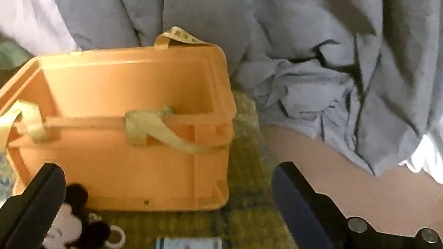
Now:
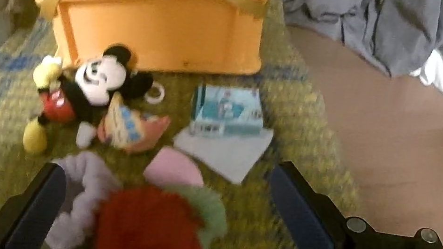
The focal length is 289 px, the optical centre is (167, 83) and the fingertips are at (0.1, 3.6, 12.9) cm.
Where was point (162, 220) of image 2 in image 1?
out of view
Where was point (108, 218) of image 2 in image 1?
out of view
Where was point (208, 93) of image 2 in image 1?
out of view
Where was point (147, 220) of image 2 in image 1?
out of view
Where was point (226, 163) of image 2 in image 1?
out of view
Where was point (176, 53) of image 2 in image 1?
[135, 194]
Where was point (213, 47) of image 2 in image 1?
[174, 187]
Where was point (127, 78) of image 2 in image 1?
[85, 228]
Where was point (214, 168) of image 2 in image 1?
out of view
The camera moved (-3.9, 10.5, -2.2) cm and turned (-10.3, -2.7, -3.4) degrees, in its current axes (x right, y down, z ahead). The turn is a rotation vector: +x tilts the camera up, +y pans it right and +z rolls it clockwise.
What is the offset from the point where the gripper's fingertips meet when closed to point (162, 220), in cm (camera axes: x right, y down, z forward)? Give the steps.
In image 1: out of view, so can't triangulate
Estimated depth: about 16.5 cm
Right of the camera: about -0.3 cm
Down from the camera: about 8.5 cm
Offset = (right, down, depth) - fingertips = (-0.3, 8.5, 16.5) - (0.1, 3.6, 12.9) = (-0.4, 4.9, 3.6) cm
Would closing now pinch that exact spot? no
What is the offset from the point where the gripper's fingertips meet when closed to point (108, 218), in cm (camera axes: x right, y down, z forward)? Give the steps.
In image 1: out of view, so can't triangulate
Estimated depth: about 17.3 cm
Right of the camera: about -3.9 cm
Down from the camera: about 8.9 cm
Offset = (right, down, depth) - fingertips = (-3.9, 8.9, 17.3) - (0.1, 3.6, 12.9) = (-4.0, 5.3, 4.4) cm
Would closing now pinch that exact spot? no
